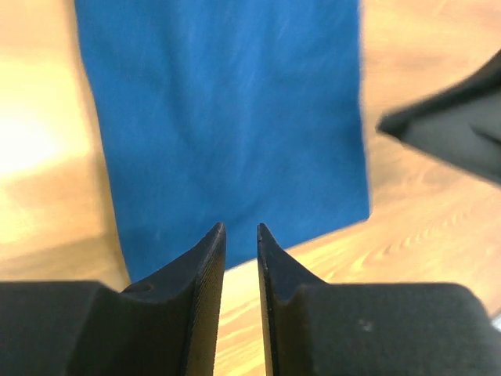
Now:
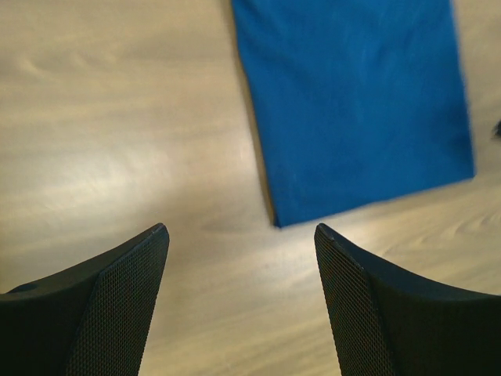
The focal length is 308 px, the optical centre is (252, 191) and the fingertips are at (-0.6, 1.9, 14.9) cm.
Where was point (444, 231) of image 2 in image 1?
[352, 264]
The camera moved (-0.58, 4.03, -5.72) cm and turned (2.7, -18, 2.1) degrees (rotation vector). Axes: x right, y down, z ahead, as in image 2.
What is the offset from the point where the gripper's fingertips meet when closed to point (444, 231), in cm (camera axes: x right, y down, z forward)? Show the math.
In image 1: (352, 264)
Lens distortion: small
Without the rotation = (352, 264) rotated by (-2.7, 18, -2.1) degrees = (482, 288)
Disparity in y = 288 - 231 = 57 px
Pixels from centre = 288 - 191 = 97 px
Depth = (focal length * move down - pixels from centre * move ahead) / disparity = (308 * 4.03 - 97 * (-5.72)) / 57 = (1241.24 - (-554.84)) / 57 = 1796.08 / 57 = 31.5 cm
Right of the camera ≈ 19.9 cm
Down from the camera ≈ 4.1 cm
Offset = (right, down, depth) - fingertips = (19.9, 4.1, 31.5) - (-0.6, 1.9, 14.9) = (20.5, 2.2, 16.6) cm
Between the fingers? no
